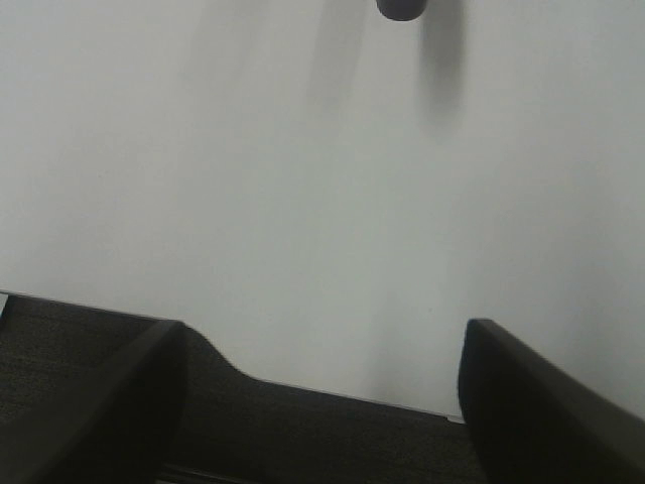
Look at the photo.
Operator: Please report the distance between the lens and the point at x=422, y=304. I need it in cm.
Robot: 31.1 centimeters
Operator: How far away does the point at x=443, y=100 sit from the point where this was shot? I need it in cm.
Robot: 36.0 centimeters
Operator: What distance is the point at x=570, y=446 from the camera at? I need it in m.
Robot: 0.074 meters
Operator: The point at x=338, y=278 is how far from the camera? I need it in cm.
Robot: 31.8 centimeters
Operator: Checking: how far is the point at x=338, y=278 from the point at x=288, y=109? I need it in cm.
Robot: 13.0 centimeters
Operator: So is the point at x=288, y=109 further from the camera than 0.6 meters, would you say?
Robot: No
